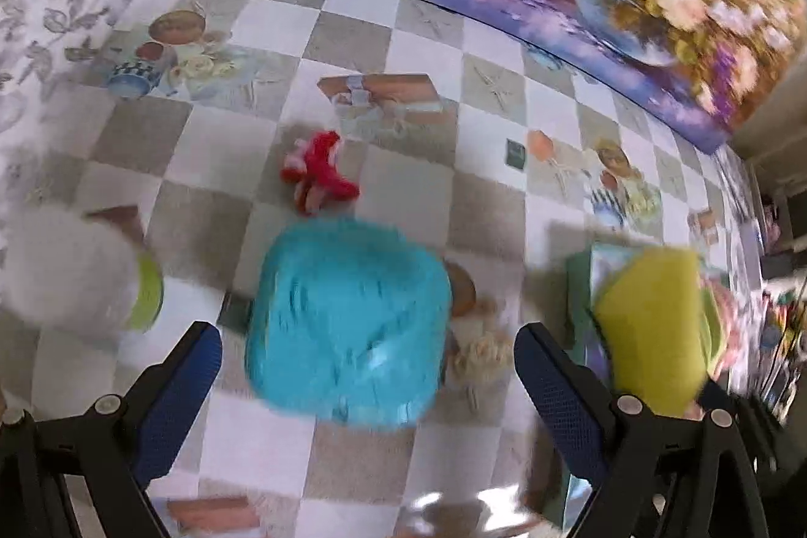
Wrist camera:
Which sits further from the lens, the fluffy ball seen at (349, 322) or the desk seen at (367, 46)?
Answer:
The desk.
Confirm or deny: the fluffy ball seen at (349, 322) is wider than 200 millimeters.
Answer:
No.
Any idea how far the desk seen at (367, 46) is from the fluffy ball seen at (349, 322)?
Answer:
23.6 centimeters.
